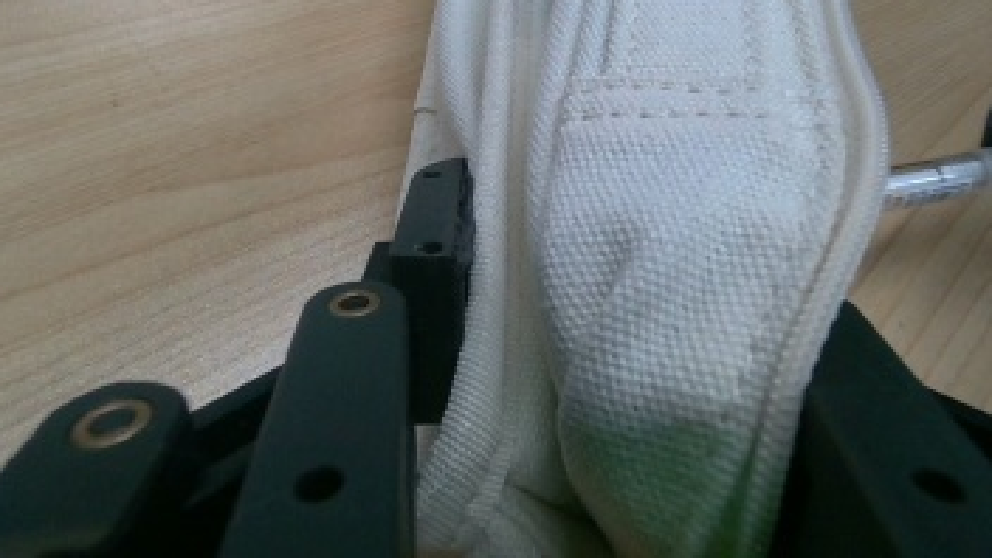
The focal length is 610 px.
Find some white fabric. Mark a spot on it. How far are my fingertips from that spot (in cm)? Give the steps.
Where the fingertips would meet: pixel (562, 231), depth: about 11.2 cm
White fabric: pixel (649, 91), depth: about 8.0 cm
Ahead = object depth - fingertip depth = 8.0 - 11.2 = -3.2 cm
Right of the fingertips: about 0.9 cm
Down from the fingertips: about -1.9 cm
Total distance = sqrt(ahead^2 + right^2 + down^2) = sqrt((-3.2)^2 + 0.9^2 + (-1.9)^2) = 3.8 cm
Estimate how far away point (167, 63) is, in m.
0.15
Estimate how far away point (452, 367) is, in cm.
8.5
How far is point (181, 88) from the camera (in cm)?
14.7
